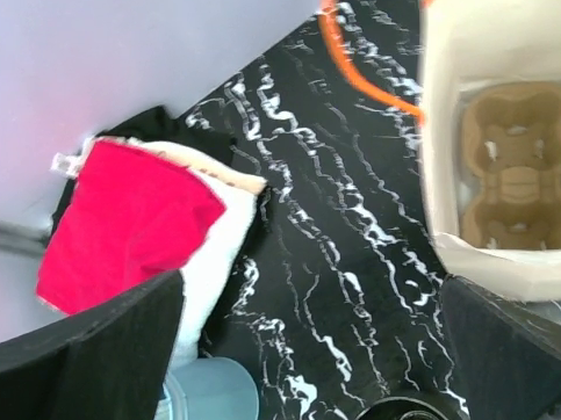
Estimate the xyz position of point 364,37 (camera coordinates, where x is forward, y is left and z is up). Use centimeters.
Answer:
(57.7, -10.7, 22.0)

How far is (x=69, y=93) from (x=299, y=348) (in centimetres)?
39.9

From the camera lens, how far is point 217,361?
50.5 cm

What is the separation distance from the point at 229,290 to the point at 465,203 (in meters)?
0.29

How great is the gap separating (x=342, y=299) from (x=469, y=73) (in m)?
0.27

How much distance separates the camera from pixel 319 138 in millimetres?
561

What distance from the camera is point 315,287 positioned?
0.51 meters

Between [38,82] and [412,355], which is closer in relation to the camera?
[412,355]

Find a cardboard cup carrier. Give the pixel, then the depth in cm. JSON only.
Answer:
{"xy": [523, 165], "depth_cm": 44.9}

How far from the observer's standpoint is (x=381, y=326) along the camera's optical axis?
467 millimetres

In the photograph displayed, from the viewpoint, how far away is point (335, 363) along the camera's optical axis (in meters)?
0.47

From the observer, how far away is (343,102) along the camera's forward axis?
1.845 feet

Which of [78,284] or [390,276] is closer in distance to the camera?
[390,276]

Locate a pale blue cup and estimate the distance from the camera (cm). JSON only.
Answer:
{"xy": [207, 408], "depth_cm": 40.9}

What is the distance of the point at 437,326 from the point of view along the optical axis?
444mm

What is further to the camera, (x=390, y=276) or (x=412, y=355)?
(x=390, y=276)

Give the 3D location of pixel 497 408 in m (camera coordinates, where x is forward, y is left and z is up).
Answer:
(0.099, -0.050, -0.046)

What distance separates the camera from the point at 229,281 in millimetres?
556

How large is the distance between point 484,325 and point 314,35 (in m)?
0.57
